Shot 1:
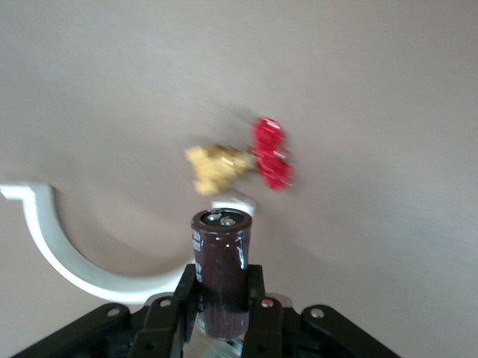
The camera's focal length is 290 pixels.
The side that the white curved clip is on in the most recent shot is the left.
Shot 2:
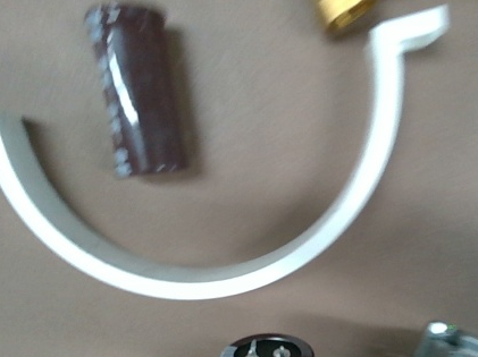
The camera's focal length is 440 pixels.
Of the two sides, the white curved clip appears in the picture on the left.
